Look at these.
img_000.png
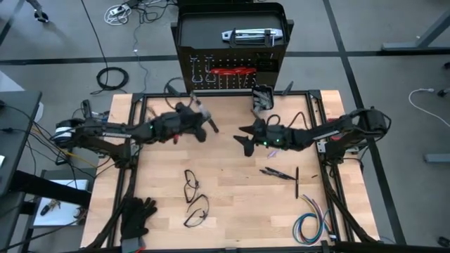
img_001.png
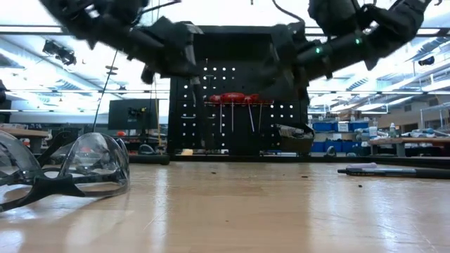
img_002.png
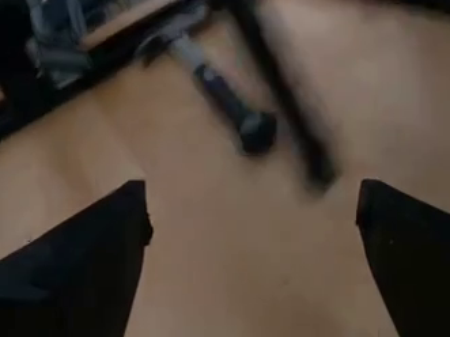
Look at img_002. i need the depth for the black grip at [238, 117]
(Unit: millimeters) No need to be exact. approx. 365mm
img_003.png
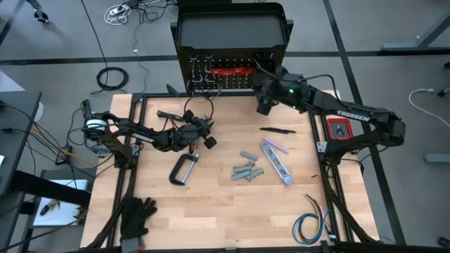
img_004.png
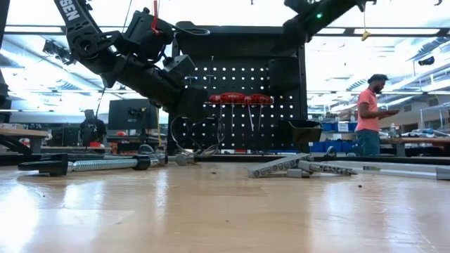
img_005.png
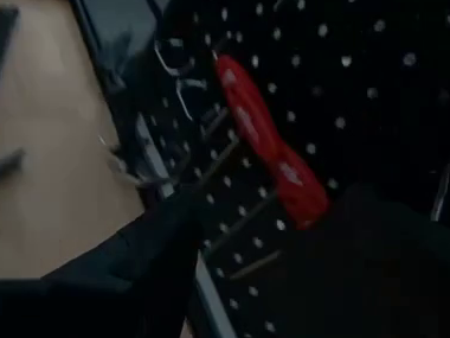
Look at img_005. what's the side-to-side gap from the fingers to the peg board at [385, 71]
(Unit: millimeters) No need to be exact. 94mm to the right
